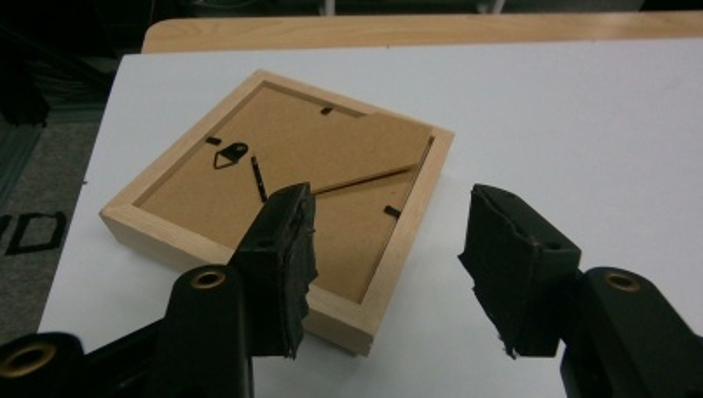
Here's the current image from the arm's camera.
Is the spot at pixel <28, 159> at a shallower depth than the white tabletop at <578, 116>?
no
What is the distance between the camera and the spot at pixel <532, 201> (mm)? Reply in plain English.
Seen from the camera, the spot at pixel <532, 201> lies at a depth of 215 mm.
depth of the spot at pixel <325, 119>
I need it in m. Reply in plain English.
Relative to the camera, the spot at pixel <325, 119> sits at a depth of 0.206 m.
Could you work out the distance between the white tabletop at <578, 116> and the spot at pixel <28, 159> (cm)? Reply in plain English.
Between the white tabletop at <578, 116> and the spot at pixel <28, 159>, the distance is 126.8 cm.
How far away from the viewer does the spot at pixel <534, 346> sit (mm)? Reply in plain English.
The camera sees the spot at pixel <534, 346> at a depth of 79 mm.
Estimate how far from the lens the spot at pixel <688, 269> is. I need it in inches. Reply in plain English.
The spot at pixel <688, 269> has a depth from the camera of 7.6 in.
